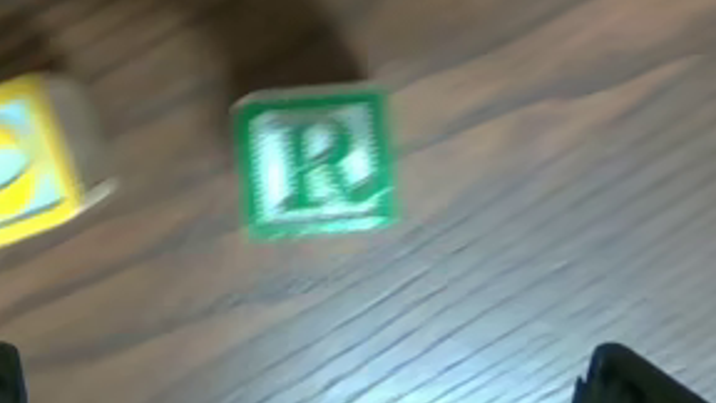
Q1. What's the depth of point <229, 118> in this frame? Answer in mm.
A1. 187

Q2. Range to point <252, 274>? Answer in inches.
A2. 7.6

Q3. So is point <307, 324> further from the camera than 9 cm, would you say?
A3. Yep

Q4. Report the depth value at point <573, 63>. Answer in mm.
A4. 190

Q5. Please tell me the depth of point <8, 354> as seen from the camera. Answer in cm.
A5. 9.5

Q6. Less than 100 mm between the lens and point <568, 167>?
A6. Nope

